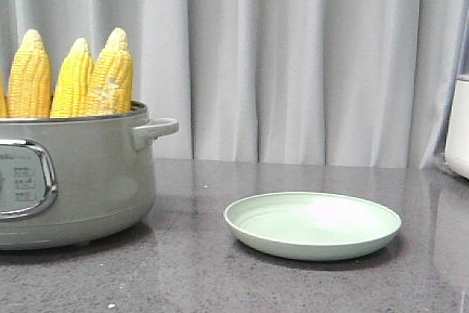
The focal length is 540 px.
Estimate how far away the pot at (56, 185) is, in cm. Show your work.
Real span ≈ 12.1 cm
Opposite edges: (56, 246), (58, 118)
Span in pixels = √((58 - 56)² + (246 - 118)²) = 128 px
Depth = focal length · real span / span in pixels = 540 · 12.1 / 128 = 51.0 cm
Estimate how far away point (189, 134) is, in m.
0.997
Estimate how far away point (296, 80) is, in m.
0.963
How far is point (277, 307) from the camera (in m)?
0.444
